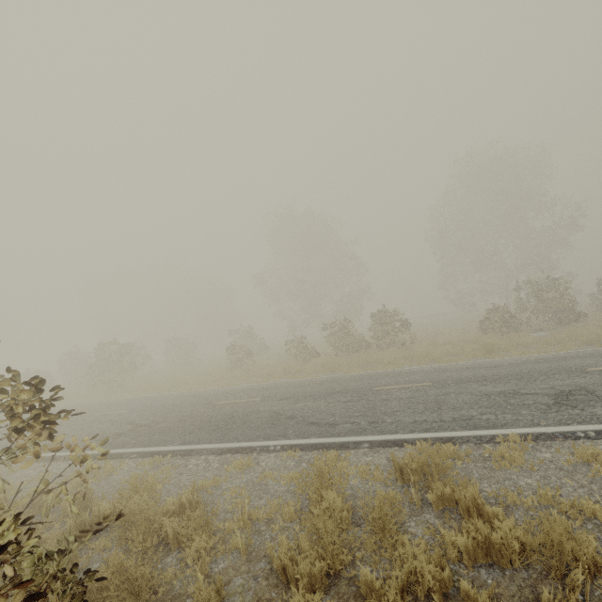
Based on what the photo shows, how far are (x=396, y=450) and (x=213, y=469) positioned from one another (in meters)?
3.78

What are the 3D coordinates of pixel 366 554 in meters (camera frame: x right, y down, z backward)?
(0.76, 2.95, -3.51)

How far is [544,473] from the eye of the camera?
14.8ft

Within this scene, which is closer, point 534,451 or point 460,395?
point 534,451

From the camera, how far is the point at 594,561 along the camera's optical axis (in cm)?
286

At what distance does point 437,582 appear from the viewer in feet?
9.29

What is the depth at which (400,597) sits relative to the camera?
104 inches

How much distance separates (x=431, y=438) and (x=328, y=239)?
3401 cm

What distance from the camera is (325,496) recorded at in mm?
4125

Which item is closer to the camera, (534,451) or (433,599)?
(433,599)

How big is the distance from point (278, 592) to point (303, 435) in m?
3.78

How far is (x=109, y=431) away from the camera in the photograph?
979 cm

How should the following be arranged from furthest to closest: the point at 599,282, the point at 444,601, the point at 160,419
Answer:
the point at 599,282 → the point at 160,419 → the point at 444,601

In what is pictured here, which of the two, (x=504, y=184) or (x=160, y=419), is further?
(x=504, y=184)

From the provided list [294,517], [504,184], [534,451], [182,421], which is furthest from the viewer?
[504,184]

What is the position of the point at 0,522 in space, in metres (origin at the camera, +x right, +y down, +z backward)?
(-2.01, 1.48, -2.02)

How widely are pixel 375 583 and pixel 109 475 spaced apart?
6.58 m

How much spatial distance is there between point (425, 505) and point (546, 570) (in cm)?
145

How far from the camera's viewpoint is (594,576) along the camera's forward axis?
2844mm

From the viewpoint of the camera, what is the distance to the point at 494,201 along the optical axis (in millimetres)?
29703

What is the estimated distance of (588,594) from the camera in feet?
8.45

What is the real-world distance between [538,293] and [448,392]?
15477mm
